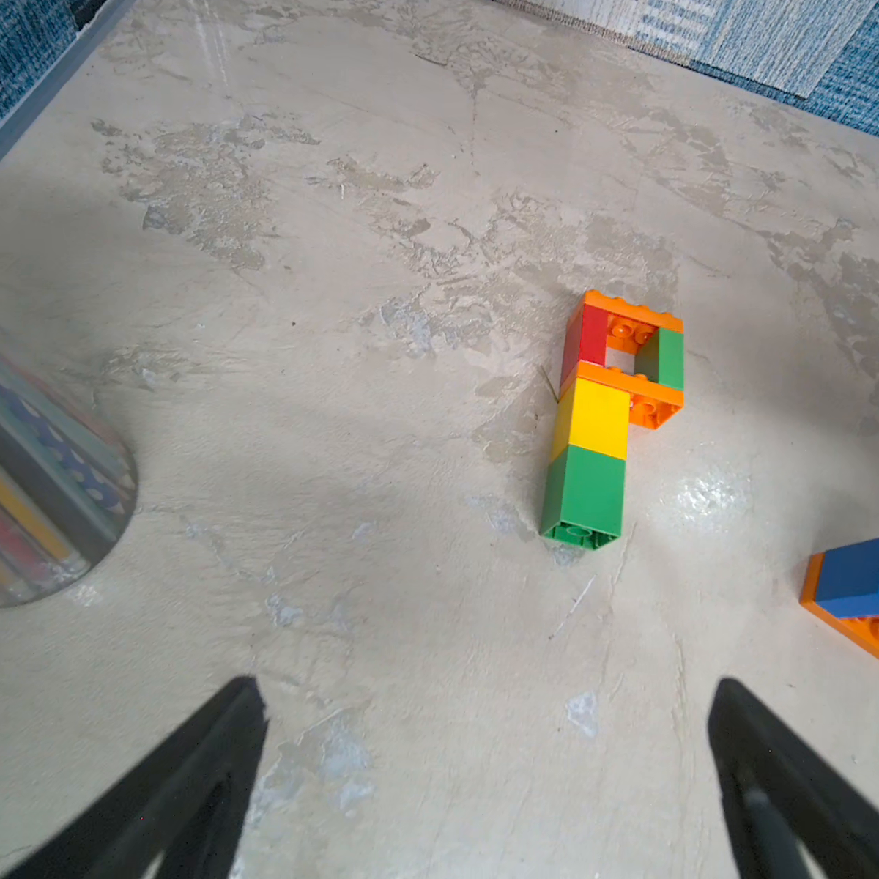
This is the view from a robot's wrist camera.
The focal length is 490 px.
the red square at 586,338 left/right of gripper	right
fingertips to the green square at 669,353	23.9 cm
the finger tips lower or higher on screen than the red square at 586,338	lower
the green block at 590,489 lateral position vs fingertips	4.9 cm to the right
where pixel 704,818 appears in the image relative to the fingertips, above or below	below
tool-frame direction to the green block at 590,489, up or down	down
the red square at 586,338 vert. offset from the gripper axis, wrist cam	0.3 cm up
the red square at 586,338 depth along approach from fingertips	21.1 cm
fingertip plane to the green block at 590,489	14.1 cm
